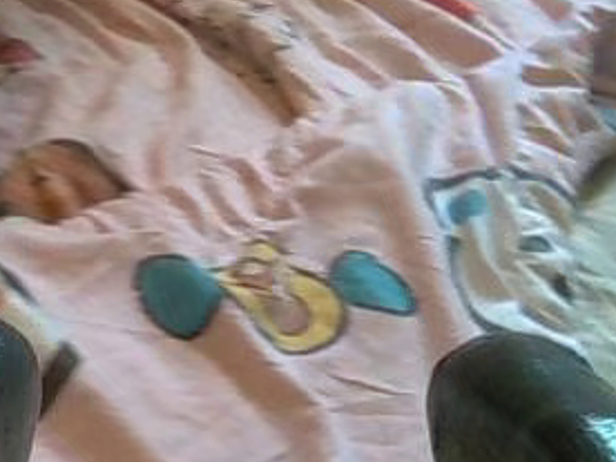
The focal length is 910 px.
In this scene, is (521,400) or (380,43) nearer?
(521,400)

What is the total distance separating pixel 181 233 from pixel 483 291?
170mm

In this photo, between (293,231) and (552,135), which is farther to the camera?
(552,135)

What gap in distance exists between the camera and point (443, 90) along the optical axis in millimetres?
666

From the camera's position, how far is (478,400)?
9.4 centimetres

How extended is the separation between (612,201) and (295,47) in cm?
26.3

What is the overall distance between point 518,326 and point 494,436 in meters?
0.425

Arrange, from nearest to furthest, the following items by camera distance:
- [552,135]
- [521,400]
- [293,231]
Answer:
[521,400] → [293,231] → [552,135]

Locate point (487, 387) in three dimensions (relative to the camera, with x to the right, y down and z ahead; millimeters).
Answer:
(18, 16, 93)

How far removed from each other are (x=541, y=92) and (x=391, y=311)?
0.944ft

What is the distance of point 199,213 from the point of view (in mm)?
486

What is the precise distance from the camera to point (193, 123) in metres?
0.604

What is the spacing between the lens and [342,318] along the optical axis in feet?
1.466

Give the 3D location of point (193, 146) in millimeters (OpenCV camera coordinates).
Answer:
(-75, -54, 574)

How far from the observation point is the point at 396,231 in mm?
506

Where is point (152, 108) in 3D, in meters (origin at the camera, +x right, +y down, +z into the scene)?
(-0.108, -0.084, 0.614)

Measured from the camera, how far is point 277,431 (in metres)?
0.375

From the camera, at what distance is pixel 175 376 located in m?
0.374

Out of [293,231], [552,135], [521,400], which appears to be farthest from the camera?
[552,135]

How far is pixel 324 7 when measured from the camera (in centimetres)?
84.6

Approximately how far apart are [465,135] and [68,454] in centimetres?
39.5

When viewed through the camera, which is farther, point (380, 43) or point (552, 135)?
point (380, 43)

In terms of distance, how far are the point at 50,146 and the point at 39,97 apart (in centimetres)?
6.7
